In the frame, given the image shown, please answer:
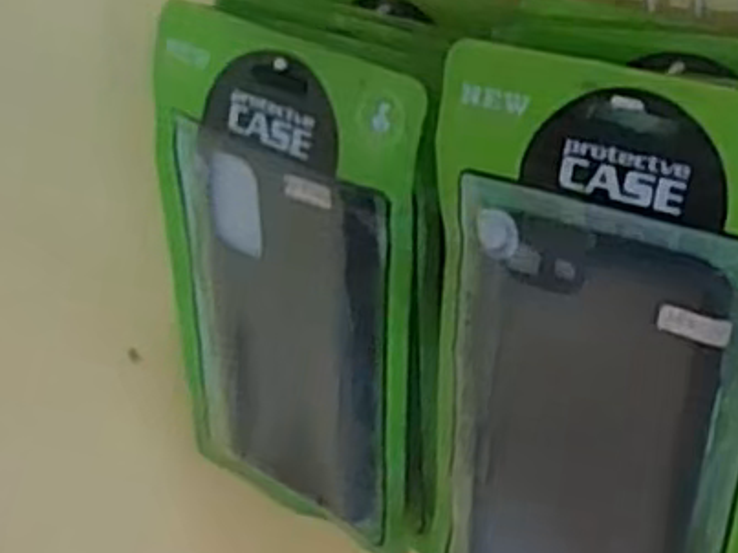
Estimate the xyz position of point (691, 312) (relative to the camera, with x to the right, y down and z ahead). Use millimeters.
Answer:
(89, 10, 283)

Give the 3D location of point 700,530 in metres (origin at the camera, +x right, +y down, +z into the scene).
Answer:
(0.104, 0.080, 0.323)

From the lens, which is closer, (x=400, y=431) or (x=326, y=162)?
(x=326, y=162)

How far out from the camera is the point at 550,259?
0.981 feet

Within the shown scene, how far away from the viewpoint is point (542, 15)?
315 mm

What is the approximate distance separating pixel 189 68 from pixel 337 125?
0.222ft

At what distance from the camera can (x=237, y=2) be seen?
36.6 centimetres

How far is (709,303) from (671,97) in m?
0.058

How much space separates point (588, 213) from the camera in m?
0.287

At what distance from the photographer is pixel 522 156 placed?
29.3 cm

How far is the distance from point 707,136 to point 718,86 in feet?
0.043

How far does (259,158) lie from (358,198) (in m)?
0.042

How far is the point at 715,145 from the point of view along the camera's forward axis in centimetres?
26.6

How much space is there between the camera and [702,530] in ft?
1.058

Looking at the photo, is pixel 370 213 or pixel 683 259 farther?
pixel 370 213

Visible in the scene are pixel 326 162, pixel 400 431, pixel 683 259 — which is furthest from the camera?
pixel 400 431

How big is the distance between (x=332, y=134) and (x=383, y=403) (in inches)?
4.19

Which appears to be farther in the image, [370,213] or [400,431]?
[400,431]

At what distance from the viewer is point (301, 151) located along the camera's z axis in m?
0.338

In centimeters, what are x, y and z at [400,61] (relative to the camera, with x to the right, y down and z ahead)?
(1.0, -6.7, 32.4)

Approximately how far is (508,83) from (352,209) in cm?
7.0

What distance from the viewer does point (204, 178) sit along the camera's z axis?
38.0 centimetres

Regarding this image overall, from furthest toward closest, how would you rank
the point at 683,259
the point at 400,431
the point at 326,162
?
the point at 400,431 → the point at 326,162 → the point at 683,259
